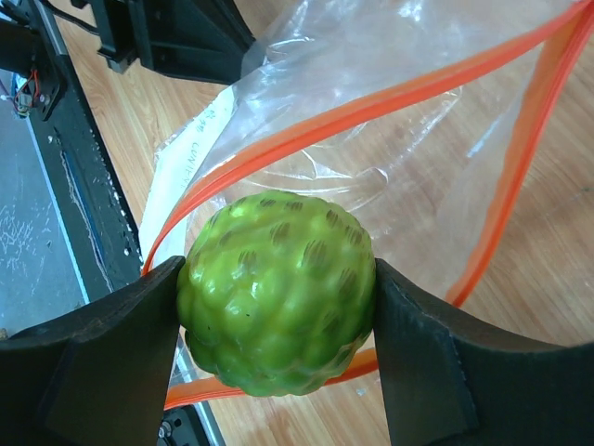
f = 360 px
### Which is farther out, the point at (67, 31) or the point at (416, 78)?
the point at (67, 31)

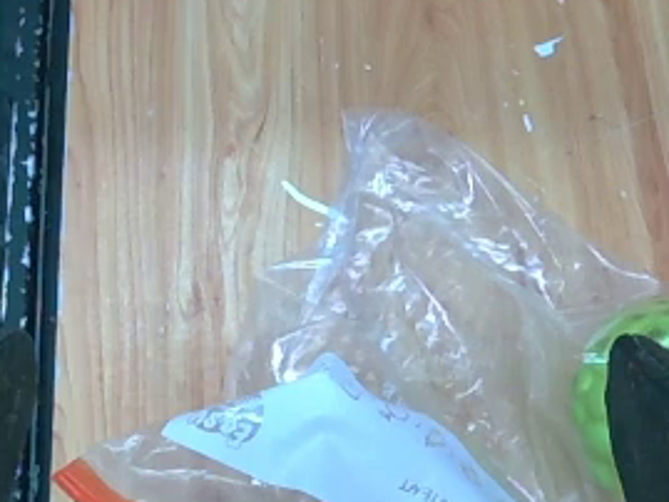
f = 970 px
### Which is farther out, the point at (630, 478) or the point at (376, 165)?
the point at (376, 165)

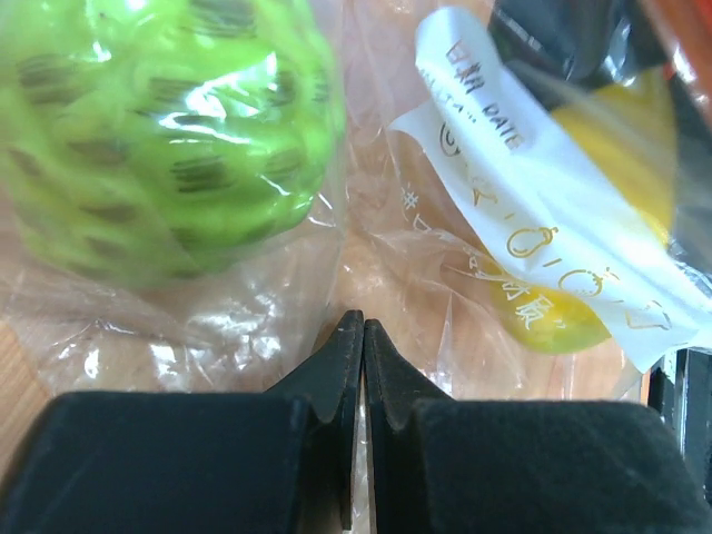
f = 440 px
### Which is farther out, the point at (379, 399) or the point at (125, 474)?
the point at (379, 399)

